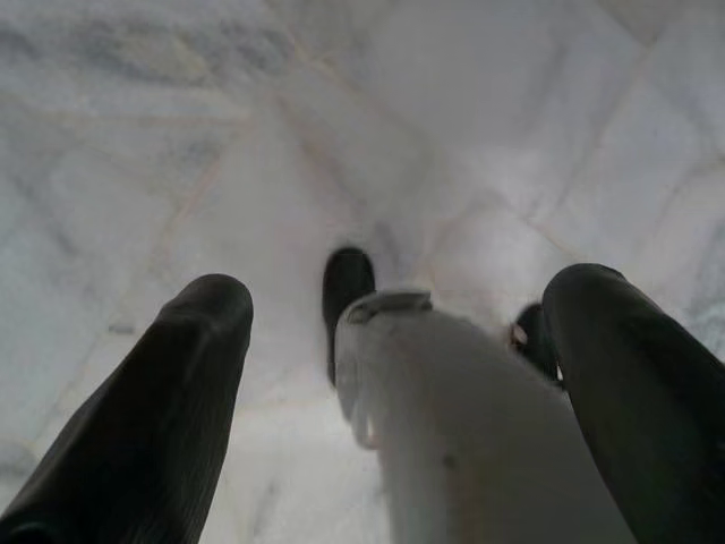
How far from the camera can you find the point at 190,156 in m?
0.53

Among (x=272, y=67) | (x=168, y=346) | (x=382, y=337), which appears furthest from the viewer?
(x=272, y=67)

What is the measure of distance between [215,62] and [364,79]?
0.17m

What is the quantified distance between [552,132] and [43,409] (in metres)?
0.71

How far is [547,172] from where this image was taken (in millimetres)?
582

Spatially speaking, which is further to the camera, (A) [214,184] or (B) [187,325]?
(A) [214,184]

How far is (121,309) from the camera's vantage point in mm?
545

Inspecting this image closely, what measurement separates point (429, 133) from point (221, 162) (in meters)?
0.25

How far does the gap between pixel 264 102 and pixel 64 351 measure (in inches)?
14.89

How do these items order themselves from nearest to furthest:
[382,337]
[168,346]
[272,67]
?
[168,346] < [382,337] < [272,67]

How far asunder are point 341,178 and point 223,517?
0.45 m

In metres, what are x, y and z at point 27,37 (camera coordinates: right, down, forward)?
(-0.366, -0.252, 0.498)

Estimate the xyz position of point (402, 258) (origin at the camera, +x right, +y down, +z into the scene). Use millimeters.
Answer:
(45, -15, 573)

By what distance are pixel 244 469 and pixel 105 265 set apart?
0.982ft

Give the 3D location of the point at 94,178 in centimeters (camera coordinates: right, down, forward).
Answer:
(-31.0, -10.5, 52.3)

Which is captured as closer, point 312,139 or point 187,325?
point 187,325

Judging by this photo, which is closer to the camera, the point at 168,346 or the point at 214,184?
the point at 168,346

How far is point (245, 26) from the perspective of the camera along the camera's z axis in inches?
20.41

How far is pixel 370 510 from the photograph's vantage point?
0.60 m

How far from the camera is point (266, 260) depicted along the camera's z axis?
0.55 m

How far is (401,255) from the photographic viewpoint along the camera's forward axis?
22.52 inches

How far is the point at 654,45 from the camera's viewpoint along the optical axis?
575 millimetres

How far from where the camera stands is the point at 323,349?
57.3 centimetres
